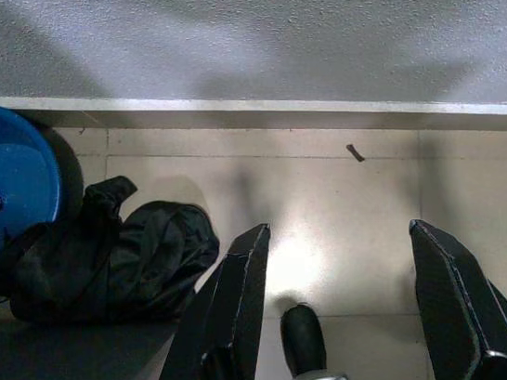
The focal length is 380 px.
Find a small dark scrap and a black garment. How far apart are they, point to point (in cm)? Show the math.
Small dark scrap: pixel (350, 148), depth ≈ 71.0 cm
Black garment: pixel (95, 268), depth ≈ 55.8 cm
Offset in the image plane ≈ 44.4 cm
Depth offset = 71.0 - 55.8 = 15.2 cm
Total distance = sqrt(offset in the image plane^2 + depth offset^2) = sqrt(44.4^2 + 15.2^2) = 46.9 cm
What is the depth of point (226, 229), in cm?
68.3
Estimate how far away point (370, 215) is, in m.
0.700
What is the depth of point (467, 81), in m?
0.523
